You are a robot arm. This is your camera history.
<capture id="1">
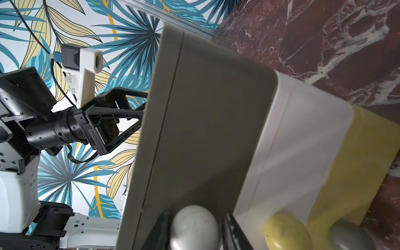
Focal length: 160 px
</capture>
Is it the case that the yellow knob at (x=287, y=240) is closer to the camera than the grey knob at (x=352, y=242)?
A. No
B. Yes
B. Yes

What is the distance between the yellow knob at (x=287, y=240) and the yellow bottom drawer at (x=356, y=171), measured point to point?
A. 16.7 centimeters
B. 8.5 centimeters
B. 8.5 centimeters

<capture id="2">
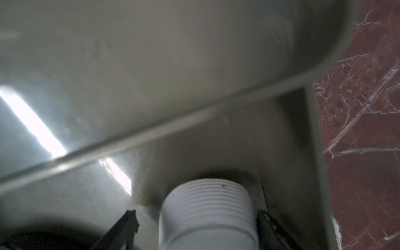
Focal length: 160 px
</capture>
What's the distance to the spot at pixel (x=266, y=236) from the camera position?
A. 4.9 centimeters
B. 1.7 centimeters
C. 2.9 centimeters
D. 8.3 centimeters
D. 8.3 centimeters

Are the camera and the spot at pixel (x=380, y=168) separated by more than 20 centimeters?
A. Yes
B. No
A. Yes

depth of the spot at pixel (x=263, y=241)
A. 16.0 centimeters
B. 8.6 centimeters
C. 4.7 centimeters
B. 8.6 centimeters

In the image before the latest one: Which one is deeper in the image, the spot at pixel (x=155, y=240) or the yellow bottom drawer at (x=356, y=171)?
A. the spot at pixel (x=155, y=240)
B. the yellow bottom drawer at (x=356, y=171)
B. the yellow bottom drawer at (x=356, y=171)

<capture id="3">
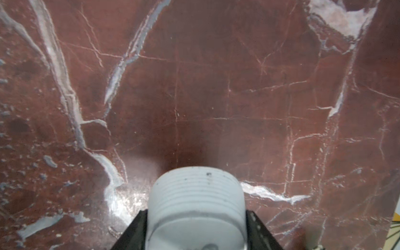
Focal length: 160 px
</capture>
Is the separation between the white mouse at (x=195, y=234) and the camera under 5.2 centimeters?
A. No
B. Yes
A. No

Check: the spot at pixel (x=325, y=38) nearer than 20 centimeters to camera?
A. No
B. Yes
B. Yes

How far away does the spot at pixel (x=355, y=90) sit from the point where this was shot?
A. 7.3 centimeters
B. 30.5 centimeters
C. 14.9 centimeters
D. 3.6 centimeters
C. 14.9 centimeters

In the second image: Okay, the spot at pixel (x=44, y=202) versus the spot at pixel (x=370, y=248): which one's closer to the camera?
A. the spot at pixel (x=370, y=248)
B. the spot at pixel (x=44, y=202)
B. the spot at pixel (x=44, y=202)

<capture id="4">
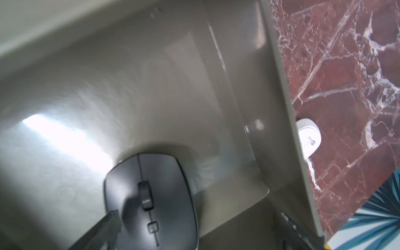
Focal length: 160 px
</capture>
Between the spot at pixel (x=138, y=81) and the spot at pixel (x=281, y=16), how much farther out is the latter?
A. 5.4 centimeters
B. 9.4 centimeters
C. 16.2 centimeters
C. 16.2 centimeters

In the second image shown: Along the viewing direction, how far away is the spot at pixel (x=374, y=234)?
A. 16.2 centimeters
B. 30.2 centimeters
B. 30.2 centimeters

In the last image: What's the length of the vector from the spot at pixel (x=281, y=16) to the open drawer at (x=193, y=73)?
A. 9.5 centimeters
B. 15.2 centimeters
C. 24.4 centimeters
C. 24.4 centimeters

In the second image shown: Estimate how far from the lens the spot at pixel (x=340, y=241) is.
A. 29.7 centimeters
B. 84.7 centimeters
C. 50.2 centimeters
A. 29.7 centimeters

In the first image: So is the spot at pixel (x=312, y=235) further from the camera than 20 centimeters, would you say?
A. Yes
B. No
B. No

